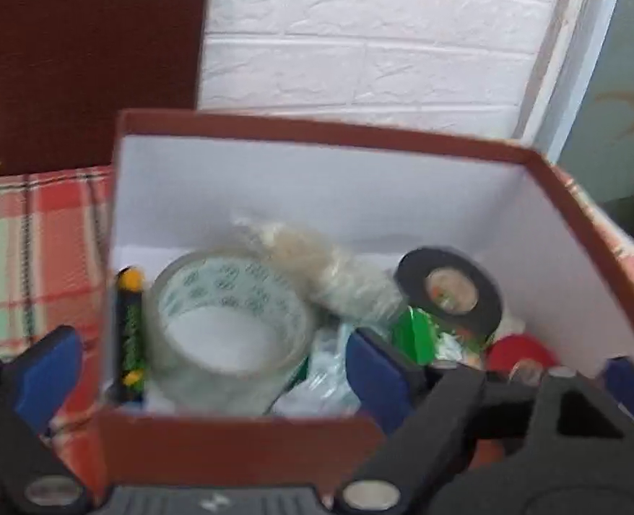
Input: Give me the depth of the brown cardboard box near [225, 443].
Output: It's roughly 17.1 cm from the lens.
